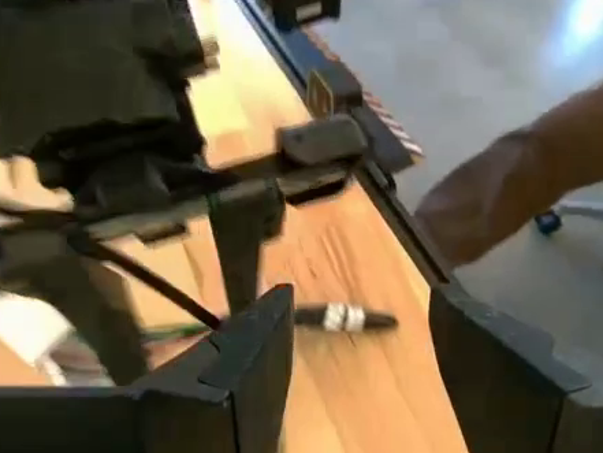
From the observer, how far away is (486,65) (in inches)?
65.99

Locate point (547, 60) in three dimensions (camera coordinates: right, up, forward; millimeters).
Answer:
(957, 643, 1696)

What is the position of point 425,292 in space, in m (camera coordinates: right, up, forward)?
(0.090, -0.048, 0.318)

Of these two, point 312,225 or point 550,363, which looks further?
point 312,225

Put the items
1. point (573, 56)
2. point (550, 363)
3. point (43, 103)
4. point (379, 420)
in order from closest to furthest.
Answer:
point (550, 363) → point (43, 103) → point (379, 420) → point (573, 56)

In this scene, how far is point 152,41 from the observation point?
13.9 centimetres

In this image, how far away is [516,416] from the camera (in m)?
0.06

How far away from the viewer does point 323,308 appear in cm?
30.2

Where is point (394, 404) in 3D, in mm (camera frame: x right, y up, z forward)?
(58, -112, 274)

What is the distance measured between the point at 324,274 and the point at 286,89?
20.1 cm

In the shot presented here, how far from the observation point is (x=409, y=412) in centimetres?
27.1

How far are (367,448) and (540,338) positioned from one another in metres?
0.22

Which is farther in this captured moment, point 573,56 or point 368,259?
point 573,56

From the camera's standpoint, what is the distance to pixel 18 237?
0.16 metres

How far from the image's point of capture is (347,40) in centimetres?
176.4

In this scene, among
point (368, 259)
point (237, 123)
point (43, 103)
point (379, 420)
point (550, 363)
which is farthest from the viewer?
point (237, 123)

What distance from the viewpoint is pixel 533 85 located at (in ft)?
5.26

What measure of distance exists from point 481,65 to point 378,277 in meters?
1.63

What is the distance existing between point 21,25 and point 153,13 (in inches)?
1.55

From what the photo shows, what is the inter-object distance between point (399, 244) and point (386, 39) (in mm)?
1647

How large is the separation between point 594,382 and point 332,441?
230 millimetres

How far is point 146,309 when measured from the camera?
1.022ft

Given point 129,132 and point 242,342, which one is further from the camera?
point 129,132
